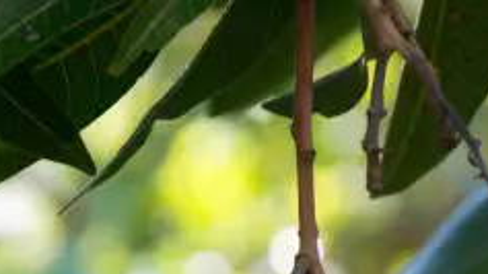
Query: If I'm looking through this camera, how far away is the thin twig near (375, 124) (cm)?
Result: 114.8 cm
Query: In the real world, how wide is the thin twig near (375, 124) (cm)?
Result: 0.5 cm
